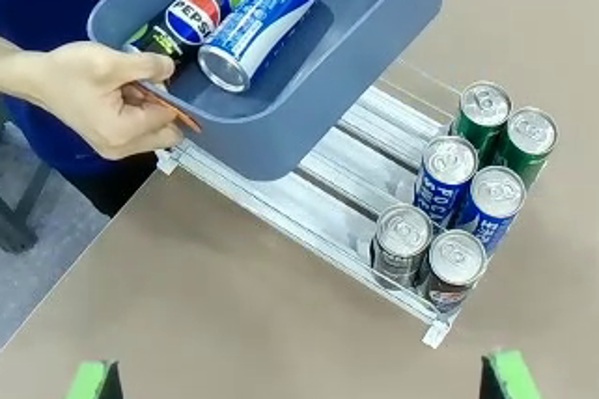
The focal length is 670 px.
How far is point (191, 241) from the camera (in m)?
0.738
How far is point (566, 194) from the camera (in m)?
0.745
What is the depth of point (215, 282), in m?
0.717
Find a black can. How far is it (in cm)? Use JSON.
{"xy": [191, 15], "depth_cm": 53.9}
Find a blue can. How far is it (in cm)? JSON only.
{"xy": [262, 15], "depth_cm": 53.0}
